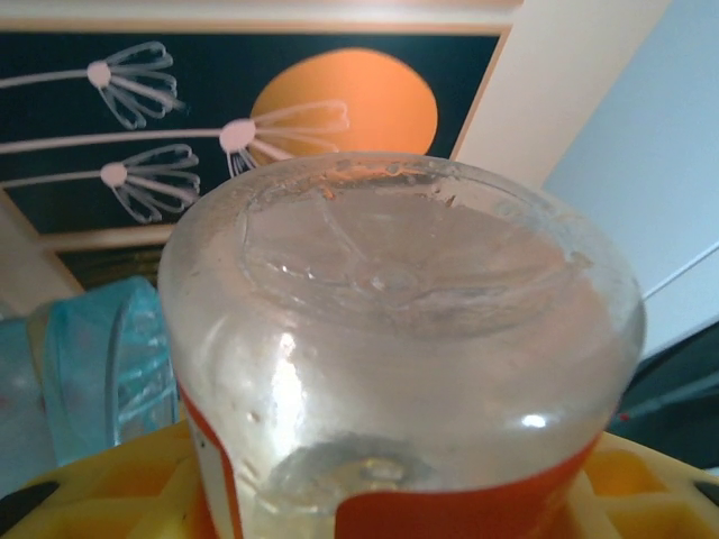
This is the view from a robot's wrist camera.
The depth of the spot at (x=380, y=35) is 19.1 inches.
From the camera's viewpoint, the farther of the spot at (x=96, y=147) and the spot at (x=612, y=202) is the spot at (x=612, y=202).
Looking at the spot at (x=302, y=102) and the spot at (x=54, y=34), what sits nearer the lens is the spot at (x=54, y=34).
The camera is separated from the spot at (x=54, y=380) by 15.0 inches.
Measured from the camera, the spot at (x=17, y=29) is 16.0 inches away.
